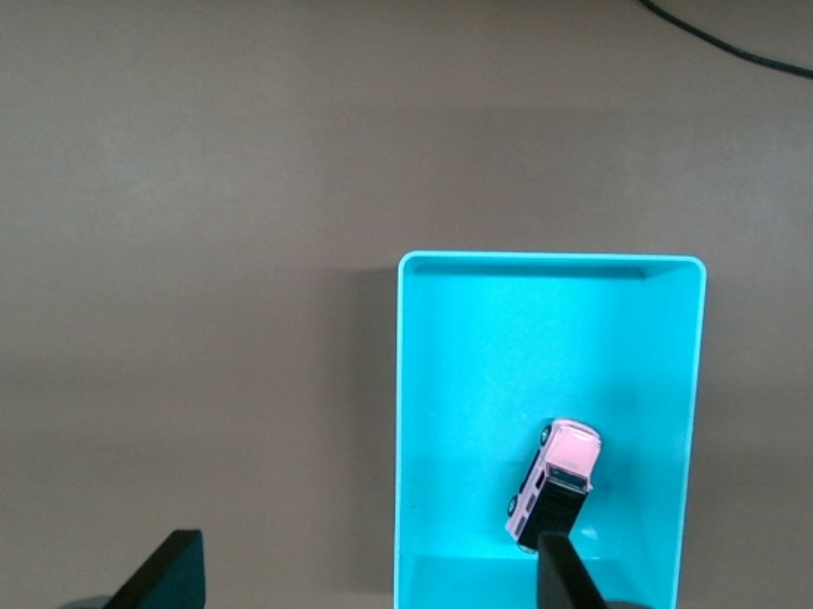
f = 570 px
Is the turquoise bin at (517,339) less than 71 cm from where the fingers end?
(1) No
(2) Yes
(2)
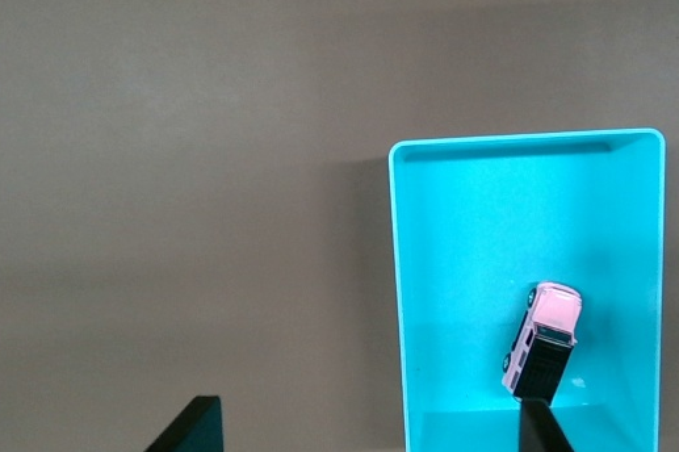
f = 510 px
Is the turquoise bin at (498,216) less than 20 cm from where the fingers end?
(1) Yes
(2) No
(2)
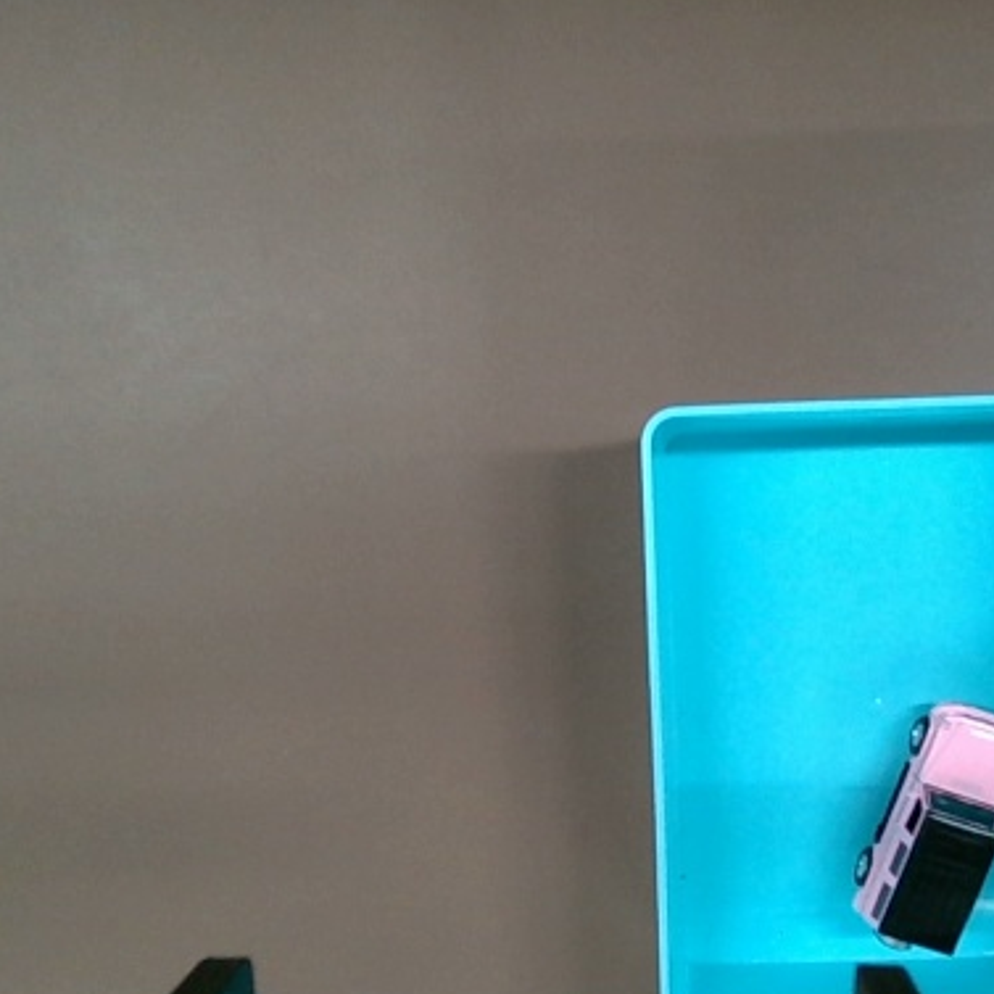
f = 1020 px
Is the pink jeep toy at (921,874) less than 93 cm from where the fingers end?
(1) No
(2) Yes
(2)
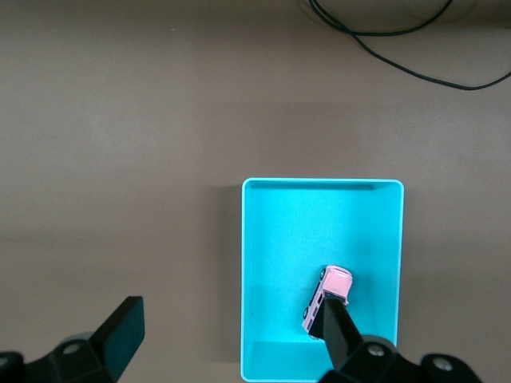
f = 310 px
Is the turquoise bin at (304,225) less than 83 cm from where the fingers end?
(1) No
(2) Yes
(2)
